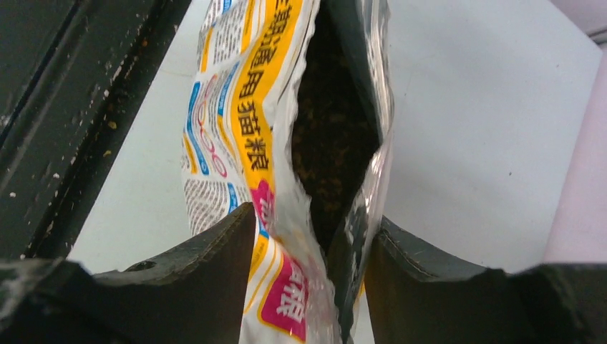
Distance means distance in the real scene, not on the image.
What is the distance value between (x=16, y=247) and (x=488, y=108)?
2.135 feet

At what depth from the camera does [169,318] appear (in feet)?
0.190

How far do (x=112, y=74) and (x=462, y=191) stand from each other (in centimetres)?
50.7

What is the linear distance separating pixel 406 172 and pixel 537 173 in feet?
0.969

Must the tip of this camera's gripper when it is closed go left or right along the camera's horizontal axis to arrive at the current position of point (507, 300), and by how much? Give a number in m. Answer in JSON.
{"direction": "right", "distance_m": 0.027}

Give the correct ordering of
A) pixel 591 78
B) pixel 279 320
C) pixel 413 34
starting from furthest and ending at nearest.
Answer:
pixel 591 78, pixel 413 34, pixel 279 320

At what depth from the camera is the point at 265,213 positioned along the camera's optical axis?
146mm

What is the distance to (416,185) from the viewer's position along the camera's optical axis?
1.520 ft

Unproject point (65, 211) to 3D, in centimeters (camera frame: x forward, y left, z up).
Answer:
(31.5, 24.9, -3.9)

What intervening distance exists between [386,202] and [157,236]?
0.302 m

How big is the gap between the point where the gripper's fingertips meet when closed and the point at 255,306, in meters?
0.061

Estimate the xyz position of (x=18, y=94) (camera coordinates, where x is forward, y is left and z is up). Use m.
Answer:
(0.291, 0.274, 0.074)

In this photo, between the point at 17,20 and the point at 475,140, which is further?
the point at 475,140

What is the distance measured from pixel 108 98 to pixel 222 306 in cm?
32.1

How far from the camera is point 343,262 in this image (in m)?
0.112

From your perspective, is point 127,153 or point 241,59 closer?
point 241,59

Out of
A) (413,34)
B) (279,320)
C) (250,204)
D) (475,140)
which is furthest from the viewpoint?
(475,140)

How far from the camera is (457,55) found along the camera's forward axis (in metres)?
0.487

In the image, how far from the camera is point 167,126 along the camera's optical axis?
0.342 meters

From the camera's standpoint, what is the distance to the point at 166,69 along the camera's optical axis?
0.340m

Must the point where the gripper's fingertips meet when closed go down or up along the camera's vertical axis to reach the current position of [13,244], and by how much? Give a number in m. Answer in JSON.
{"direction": "down", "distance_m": 0.052}

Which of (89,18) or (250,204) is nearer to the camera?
(250,204)

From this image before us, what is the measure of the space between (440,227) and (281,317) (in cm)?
39.4

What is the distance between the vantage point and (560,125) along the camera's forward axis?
0.580 m

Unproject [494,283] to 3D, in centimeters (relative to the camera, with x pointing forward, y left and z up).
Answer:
(4.2, -2.6, -1.5)

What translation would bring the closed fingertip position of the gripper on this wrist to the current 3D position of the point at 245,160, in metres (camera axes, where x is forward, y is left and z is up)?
(0.003, 0.029, 0.024)

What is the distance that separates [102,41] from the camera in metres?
0.316
